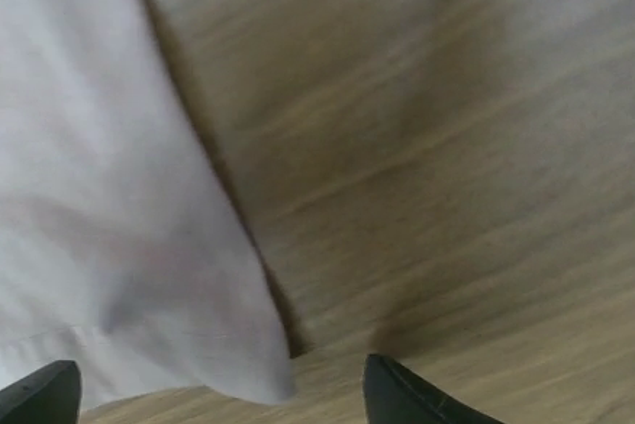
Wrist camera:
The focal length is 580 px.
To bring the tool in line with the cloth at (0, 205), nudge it left.
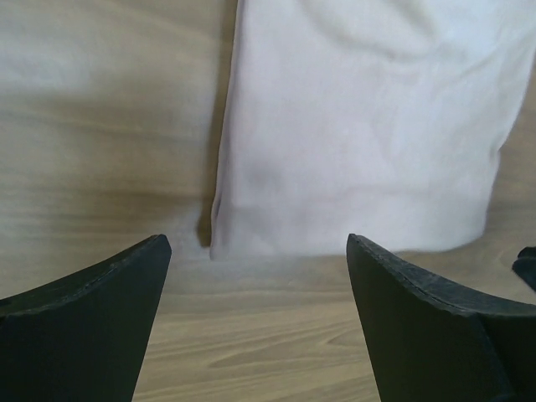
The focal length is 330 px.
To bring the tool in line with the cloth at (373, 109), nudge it right.
